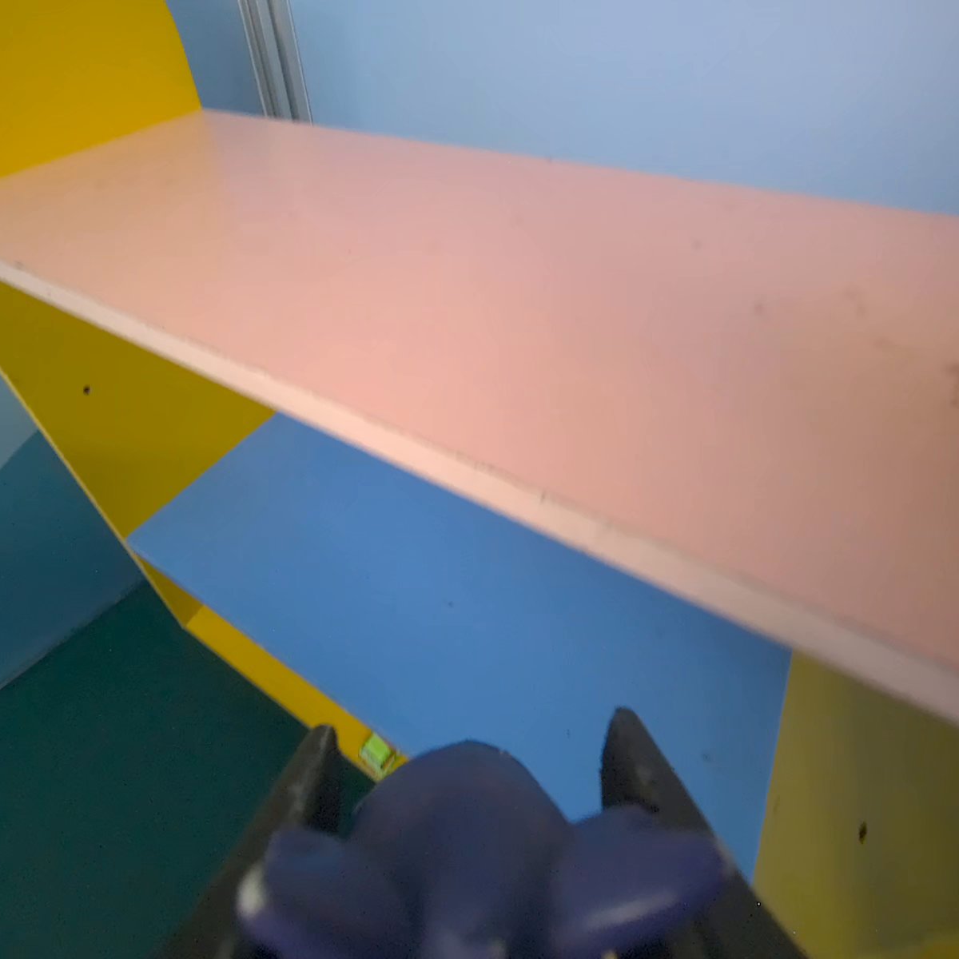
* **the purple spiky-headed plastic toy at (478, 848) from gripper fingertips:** 1.2 inches
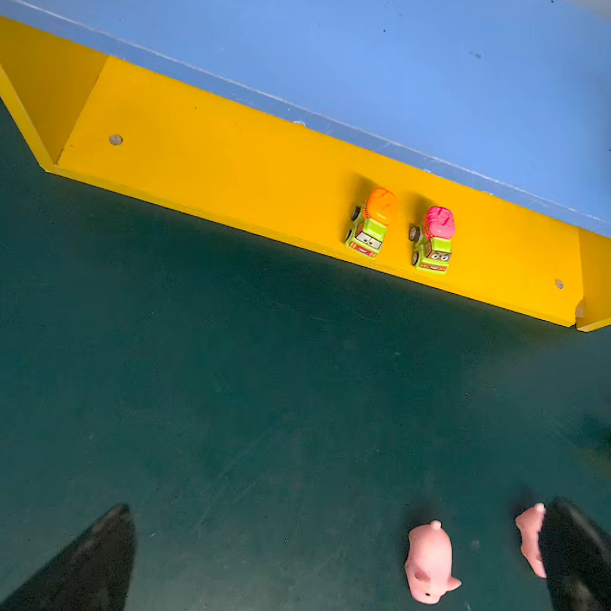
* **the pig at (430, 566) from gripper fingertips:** 9.1 inches
